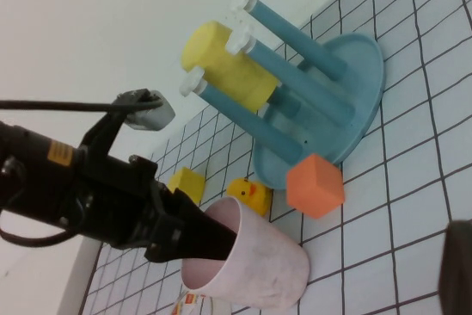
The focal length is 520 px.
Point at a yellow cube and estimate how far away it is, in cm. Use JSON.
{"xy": [190, 182], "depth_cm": 62.1}
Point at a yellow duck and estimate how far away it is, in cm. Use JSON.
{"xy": [254, 194], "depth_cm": 50.6}
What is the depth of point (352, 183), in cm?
44.2
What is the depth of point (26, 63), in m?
0.71
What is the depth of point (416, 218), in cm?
38.0
